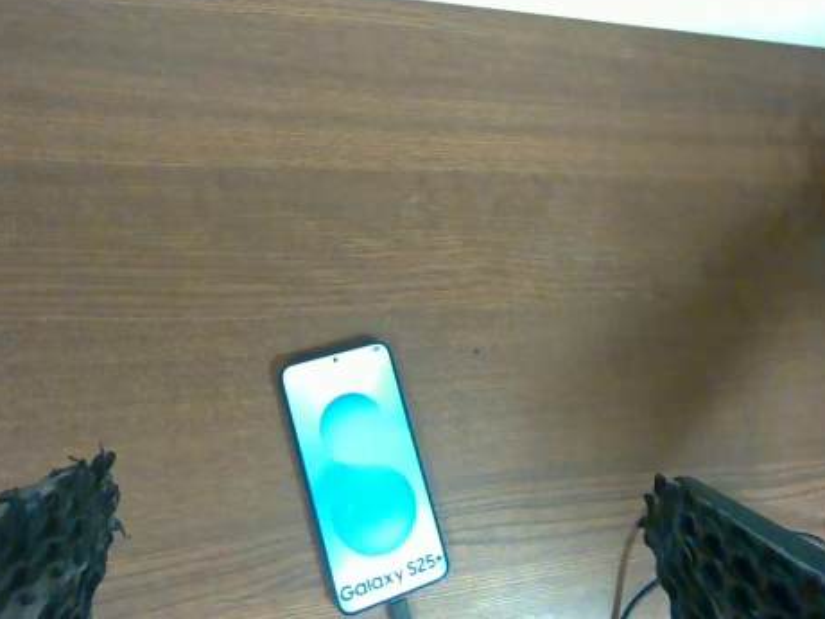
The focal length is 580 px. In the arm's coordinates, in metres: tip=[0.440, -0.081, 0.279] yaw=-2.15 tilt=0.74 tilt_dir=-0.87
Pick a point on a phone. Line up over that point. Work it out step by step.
Phone: pixel (373, 510)
Where the gripper would land: (269, 458)
Offset right in the image: about 0.067 m
Offset up in the image: about -0.031 m
Image right, in the arm's axes = (cos(yaw), sin(yaw)) = (cos(-2.15), sin(-2.15)) = (-0.547, -0.837)
Image up, in the arm's axes = (-sin(yaw), cos(yaw)) = (0.837, -0.547)
Move = offset right * image right + offset up * image up = 0.067 * (-0.547, -0.837) + (-0.031) * (0.837, -0.547) = (-0.063, -0.039) m
Target = tip + move = (0.440, -0.081) + (-0.063, -0.039) = (0.377, -0.120) m
Length of the move = sqrt((-0.063)^2 + (-0.039)^2) = 0.074 m
Lined up before the move (within 0.02 m)? 0.074 >= 0.02, so no
